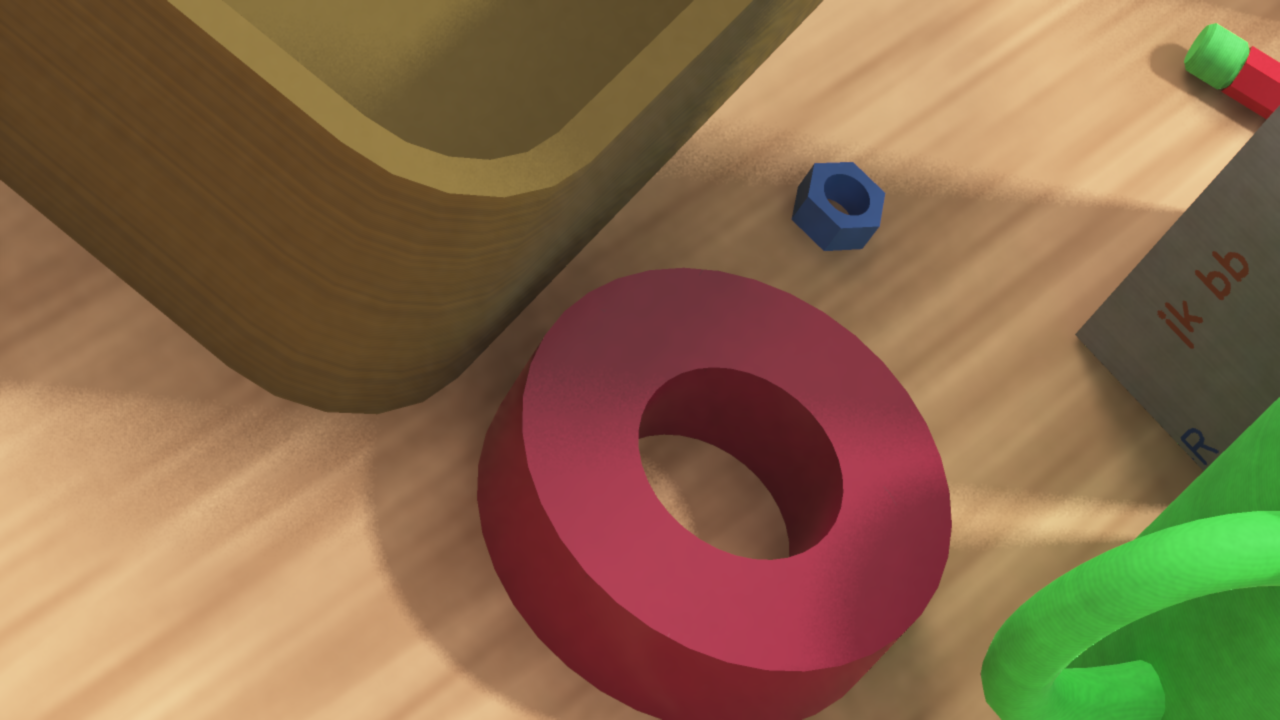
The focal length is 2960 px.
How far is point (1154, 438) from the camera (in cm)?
48.4
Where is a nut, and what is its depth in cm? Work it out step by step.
Location: (847, 194)
Opposite edges: (806, 176), (870, 236)
Apparent span = √((870 − 806)² + (236 − 176)²) = 88 px
Actual span ≈ 1.4 cm
Distance from the camera = focal length × actual span / apparent span = 2960 × 1.4 / 88 = 47.1 cm
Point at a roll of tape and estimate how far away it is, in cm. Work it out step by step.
Location: (661, 581)
Opposite edges: (541, 340), (878, 659)
Apparent span = √((878 − 541)² + (659 − 340)²) = 464 px
Actual span ≈ 6.6 cm
Distance from the camera = focal length × actual span / apparent span = 2960 × 6.6 / 464 = 42.1 cm
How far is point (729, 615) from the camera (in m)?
0.408
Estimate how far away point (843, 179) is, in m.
0.481
